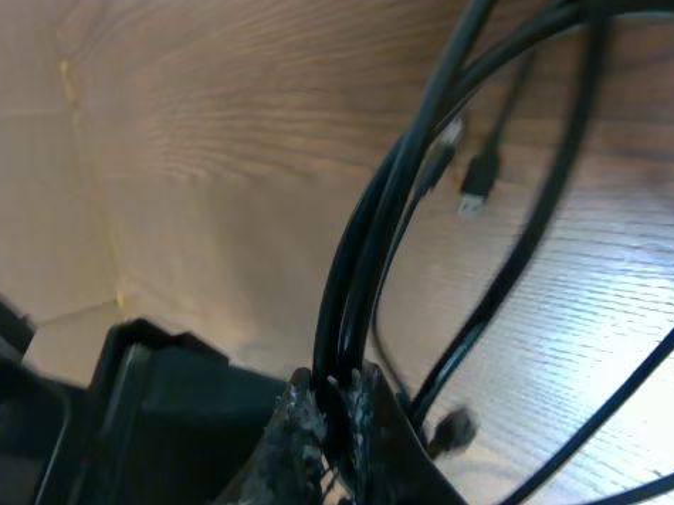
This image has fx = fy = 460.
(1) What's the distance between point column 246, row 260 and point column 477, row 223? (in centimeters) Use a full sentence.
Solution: The straight-line distance between point column 246, row 260 and point column 477, row 223 is 28.9 centimeters.
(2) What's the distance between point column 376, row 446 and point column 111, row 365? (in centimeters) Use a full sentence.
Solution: The straight-line distance between point column 376, row 446 and point column 111, row 365 is 10.5 centimeters.
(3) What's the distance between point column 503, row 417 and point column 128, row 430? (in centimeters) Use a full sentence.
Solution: The straight-line distance between point column 503, row 417 and point column 128, row 430 is 23.6 centimeters.
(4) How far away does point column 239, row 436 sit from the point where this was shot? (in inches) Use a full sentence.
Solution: Seen from the camera, point column 239, row 436 lies at a depth of 5.2 inches.
